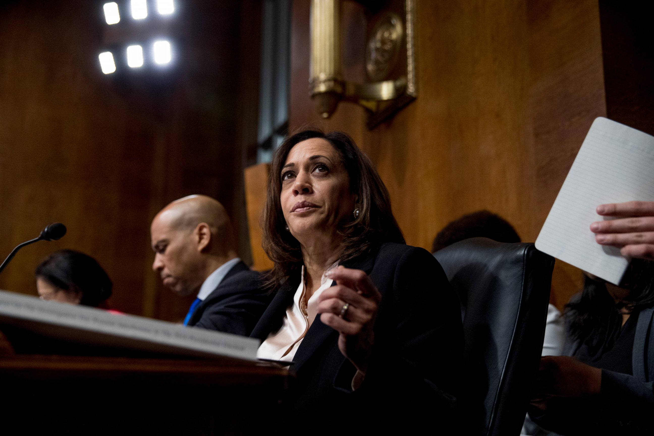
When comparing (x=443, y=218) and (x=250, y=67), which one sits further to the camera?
(x=250, y=67)

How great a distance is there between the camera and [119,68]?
5895 mm

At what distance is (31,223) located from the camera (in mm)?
5195

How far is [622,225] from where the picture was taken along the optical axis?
104 cm

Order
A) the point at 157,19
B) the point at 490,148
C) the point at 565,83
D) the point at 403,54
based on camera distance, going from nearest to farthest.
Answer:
the point at 565,83
the point at 490,148
the point at 403,54
the point at 157,19

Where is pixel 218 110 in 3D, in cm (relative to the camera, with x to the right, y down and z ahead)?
(-128, -126, 640)

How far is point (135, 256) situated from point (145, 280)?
278mm

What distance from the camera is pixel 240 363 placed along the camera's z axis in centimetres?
70

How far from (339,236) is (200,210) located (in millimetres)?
1402

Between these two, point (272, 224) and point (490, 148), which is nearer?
point (272, 224)

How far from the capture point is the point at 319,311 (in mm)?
889

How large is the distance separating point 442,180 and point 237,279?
106 centimetres

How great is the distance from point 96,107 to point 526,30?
4862 mm

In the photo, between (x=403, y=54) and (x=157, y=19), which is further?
(x=157, y=19)

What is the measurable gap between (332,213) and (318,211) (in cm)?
4

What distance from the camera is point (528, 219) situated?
2043 mm

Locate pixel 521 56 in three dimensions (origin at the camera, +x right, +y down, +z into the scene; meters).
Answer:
(0.77, -0.64, 2.15)

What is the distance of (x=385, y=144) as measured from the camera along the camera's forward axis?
3.08 metres

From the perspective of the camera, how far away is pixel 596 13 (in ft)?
5.85

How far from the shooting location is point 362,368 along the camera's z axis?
93 centimetres

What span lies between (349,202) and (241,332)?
29.3 inches

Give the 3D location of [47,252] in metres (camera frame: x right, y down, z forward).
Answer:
(-2.62, 0.33, 5.11)

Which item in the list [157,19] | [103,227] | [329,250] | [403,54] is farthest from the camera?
[103,227]
